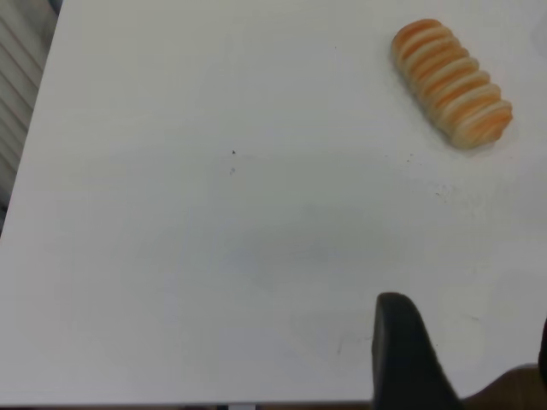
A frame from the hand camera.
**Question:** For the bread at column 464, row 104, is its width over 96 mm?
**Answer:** no

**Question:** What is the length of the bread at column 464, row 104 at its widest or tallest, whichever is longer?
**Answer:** about 15.0 cm

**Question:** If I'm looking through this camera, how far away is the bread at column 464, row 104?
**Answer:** about 49.5 cm

